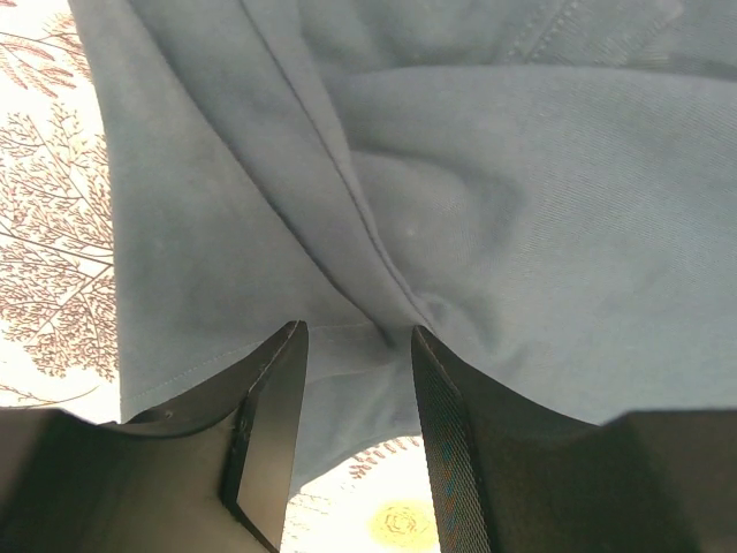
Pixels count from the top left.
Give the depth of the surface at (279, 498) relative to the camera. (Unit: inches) 4.0 inches.
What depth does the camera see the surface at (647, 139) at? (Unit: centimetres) 15.1 centimetres.
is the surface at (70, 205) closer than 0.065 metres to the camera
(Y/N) N.
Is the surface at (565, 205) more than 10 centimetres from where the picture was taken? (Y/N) Y.
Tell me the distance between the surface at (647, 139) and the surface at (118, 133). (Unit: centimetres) 17.6 centimetres.
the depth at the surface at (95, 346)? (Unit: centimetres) 17.8 centimetres.
